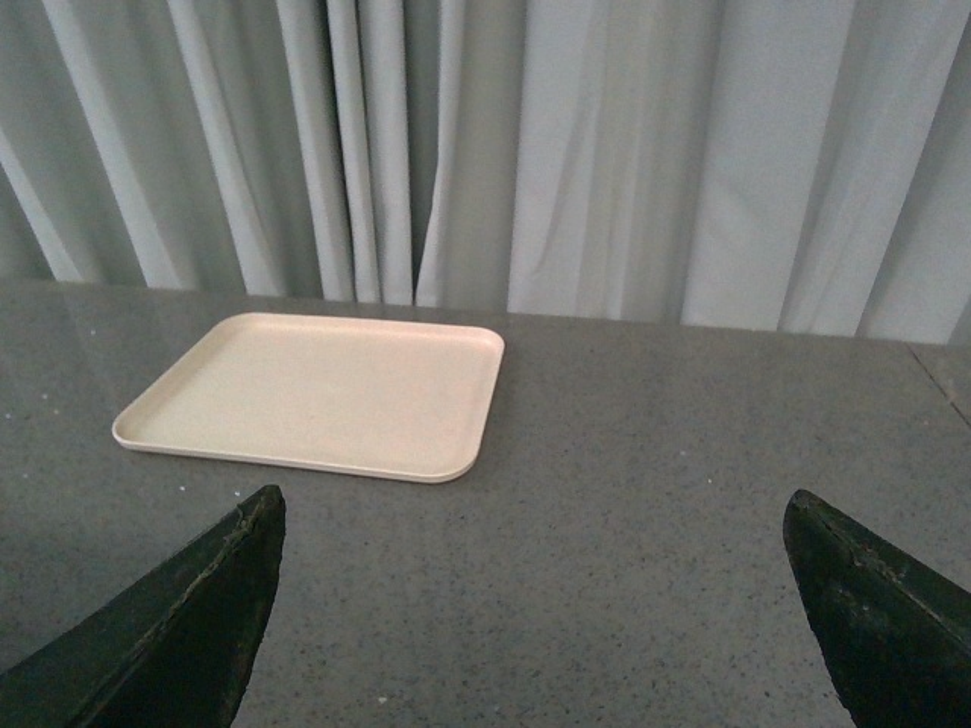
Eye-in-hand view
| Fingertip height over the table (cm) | 24 |
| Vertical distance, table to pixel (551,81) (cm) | 25 |
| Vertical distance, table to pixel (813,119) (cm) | 22 |
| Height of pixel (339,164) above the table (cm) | 16 |
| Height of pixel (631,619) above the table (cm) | 0 |
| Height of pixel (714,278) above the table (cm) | 7 |
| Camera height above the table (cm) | 31 |
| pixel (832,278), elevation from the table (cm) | 7 |
